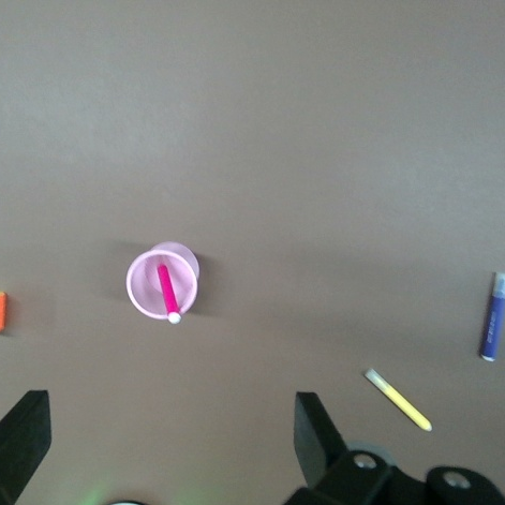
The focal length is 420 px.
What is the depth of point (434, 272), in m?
0.600
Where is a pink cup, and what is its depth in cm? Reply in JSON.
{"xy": [145, 290], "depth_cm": 58.7}
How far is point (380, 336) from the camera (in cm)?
62.3
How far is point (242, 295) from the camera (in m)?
0.625
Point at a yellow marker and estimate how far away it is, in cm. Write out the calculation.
Pixel: (371, 374)
Opposite edges: (367, 371), (430, 430)
Span in the image = √((430 − 367)² + (430 − 371)²) = 86 px
Actual span ≈ 13.7 cm
Distance = focal length × actual span ÷ span in the image = 420 × 13.7 ÷ 86 = 66.9 cm
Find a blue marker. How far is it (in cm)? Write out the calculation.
Pixel: (502, 279)
Opposite edges: (487, 359), (503, 274)
Span in the image = √((503 − 487)² + (359 − 274)²) = 86 px
Actual span ≈ 12.8 cm
Distance = focal length × actual span ÷ span in the image = 420 × 12.8 ÷ 86 = 62.5 cm
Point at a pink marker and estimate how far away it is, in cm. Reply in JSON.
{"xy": [166, 284], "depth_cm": 54.6}
